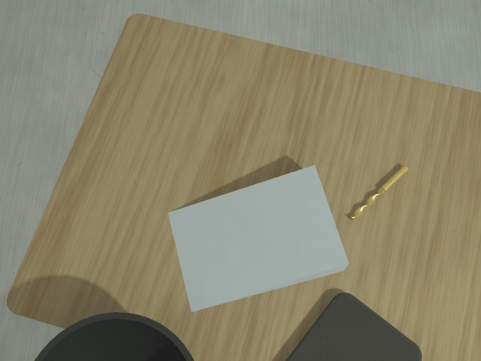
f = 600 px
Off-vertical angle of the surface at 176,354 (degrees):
22
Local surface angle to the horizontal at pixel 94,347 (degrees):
58
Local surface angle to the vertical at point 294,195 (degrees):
79
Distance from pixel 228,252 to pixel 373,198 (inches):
4
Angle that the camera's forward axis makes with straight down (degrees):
22
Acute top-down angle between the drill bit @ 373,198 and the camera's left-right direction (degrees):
43
